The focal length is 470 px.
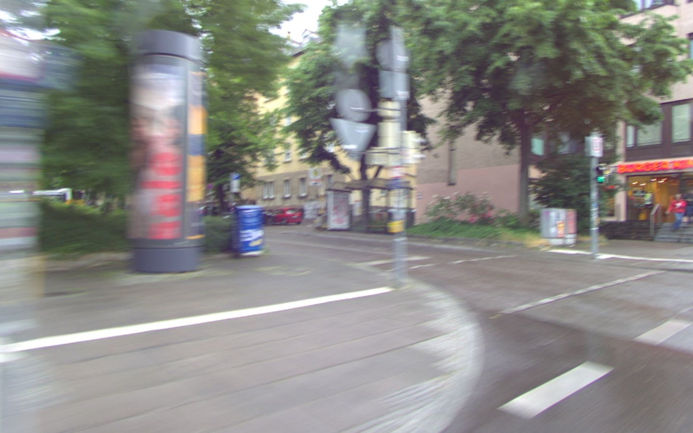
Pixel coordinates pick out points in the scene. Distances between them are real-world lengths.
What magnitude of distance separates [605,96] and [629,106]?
6.96 feet

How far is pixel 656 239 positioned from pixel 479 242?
936 centimetres

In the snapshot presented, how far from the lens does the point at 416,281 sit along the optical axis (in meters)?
9.13

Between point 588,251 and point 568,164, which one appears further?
point 568,164

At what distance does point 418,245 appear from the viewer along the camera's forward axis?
18.0 meters

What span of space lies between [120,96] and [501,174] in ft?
74.1

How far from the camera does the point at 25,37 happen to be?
6.76ft

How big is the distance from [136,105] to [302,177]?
114 ft

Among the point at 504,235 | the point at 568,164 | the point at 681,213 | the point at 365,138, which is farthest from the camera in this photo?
the point at 681,213

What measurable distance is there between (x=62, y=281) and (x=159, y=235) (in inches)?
75.7

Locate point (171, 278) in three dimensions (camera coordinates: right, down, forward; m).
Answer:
(-3.43, 1.16, 9.00)

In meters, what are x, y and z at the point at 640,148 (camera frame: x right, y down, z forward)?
(15.72, -3.52, 25.62)

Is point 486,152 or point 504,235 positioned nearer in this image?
point 504,235

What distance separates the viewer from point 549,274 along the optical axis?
10773mm

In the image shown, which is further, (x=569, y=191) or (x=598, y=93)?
(x=569, y=191)

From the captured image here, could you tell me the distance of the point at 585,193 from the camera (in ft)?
66.1

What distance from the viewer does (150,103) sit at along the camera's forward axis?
9.27 m

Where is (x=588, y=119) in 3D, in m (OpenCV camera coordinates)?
(10.96, -4.27, 21.56)

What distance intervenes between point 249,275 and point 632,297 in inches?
277

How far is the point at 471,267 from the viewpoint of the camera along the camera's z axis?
11.8 meters

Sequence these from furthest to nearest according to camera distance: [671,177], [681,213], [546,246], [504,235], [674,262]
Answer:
[671,177], [681,213], [504,235], [546,246], [674,262]

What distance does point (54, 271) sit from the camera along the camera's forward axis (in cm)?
988

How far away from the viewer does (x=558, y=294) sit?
8243 mm
